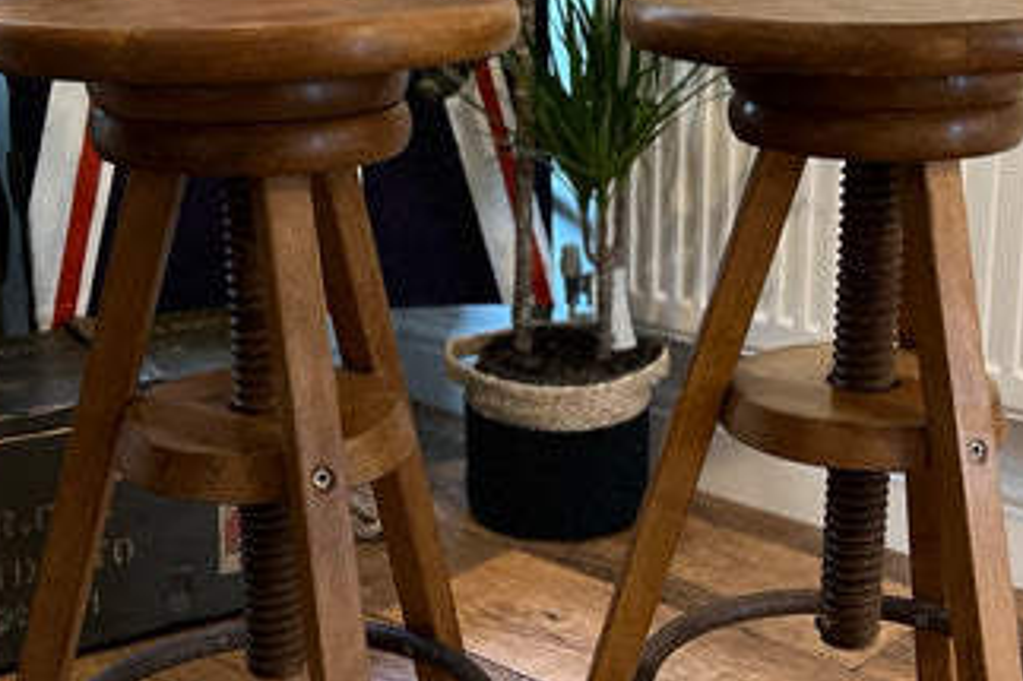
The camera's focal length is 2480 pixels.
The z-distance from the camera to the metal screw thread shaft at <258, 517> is 149 cm.
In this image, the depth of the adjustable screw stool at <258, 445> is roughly 142 cm.
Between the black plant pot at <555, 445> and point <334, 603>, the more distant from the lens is the black plant pot at <555, 445>.
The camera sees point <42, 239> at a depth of 212 cm.
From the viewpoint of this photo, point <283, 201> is 136 cm away.
